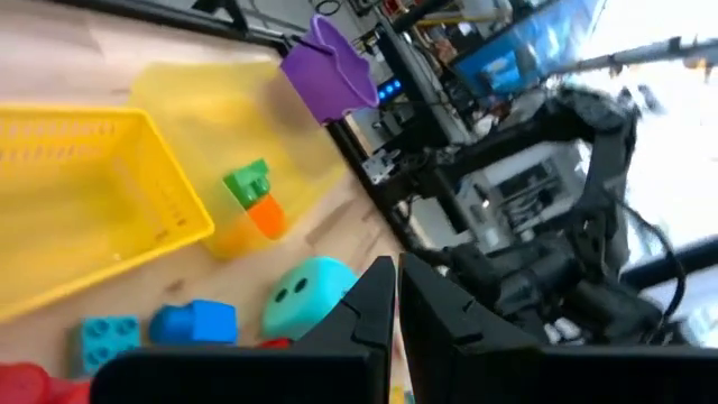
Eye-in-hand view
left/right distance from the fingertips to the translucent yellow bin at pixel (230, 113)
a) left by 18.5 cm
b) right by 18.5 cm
a

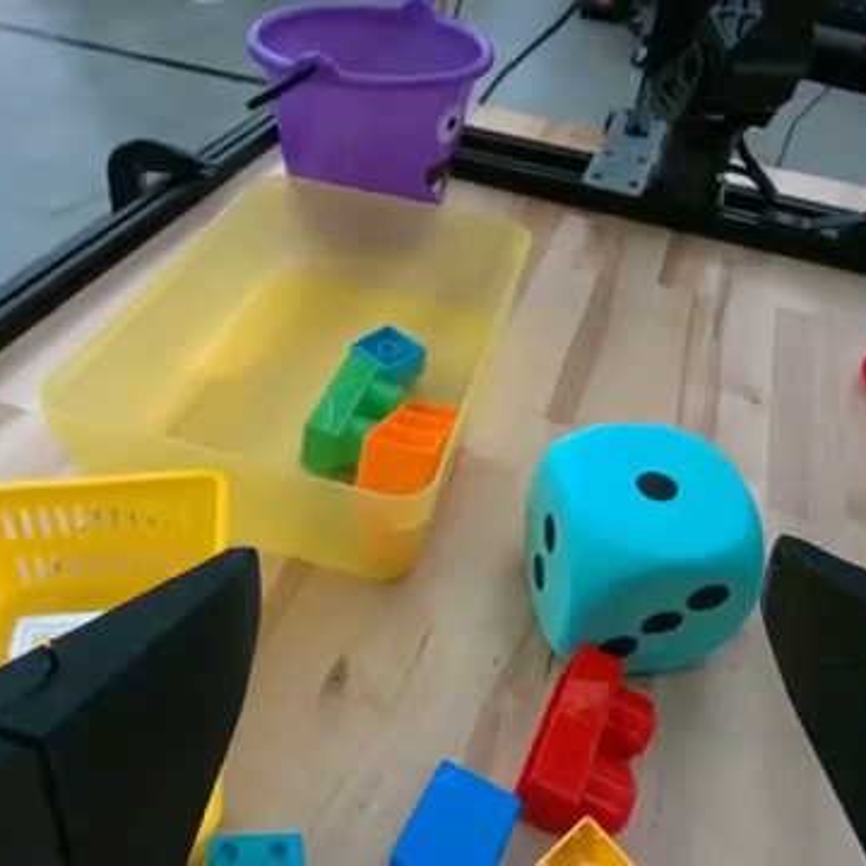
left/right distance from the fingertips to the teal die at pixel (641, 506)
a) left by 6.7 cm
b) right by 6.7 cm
b

